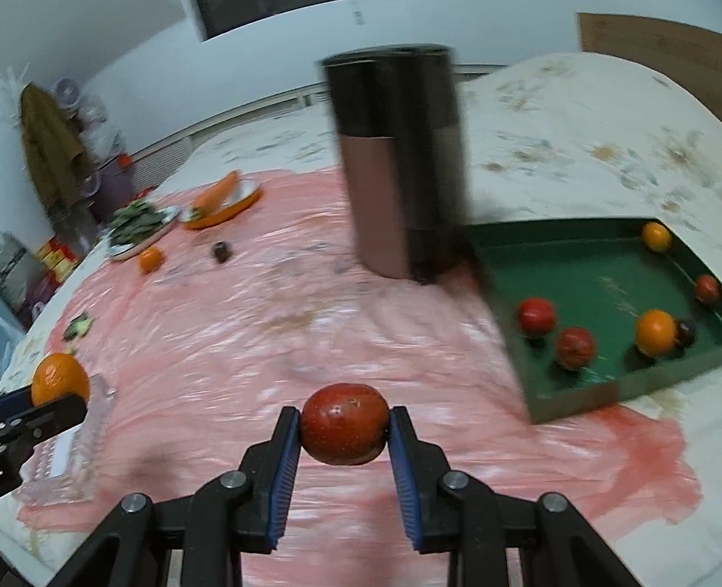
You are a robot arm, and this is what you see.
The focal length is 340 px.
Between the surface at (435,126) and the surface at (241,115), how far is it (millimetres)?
Going straight from the surface at (241,115) to the surface at (435,126) covers 2064 mm.
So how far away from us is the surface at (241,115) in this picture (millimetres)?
The image puts the surface at (241,115) at a depth of 1824 mm.
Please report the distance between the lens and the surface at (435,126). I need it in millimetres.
The surface at (435,126) lies at roughly 213 mm from the camera.
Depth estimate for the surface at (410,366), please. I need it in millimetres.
The camera sees the surface at (410,366) at a depth of 244 mm.
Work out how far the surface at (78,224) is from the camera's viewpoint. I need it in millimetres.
The range from the camera to the surface at (78,224) is 1500 mm.
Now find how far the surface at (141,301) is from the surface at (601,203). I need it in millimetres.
The Euclidean distance from the surface at (601,203) to the surface at (141,301) measures 688 mm.
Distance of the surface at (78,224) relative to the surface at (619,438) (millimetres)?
The straight-line distance between the surface at (619,438) and the surface at (78,224) is 2383 mm.
